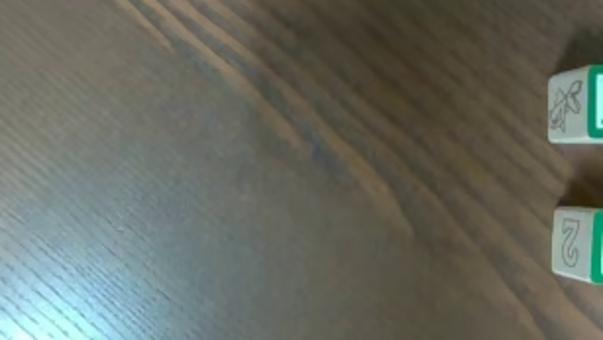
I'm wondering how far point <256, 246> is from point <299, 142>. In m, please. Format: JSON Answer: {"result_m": 0.051}
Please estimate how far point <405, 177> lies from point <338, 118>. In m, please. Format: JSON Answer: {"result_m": 0.041}
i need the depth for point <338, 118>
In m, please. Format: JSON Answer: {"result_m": 0.299}
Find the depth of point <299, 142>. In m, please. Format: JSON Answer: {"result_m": 0.296}
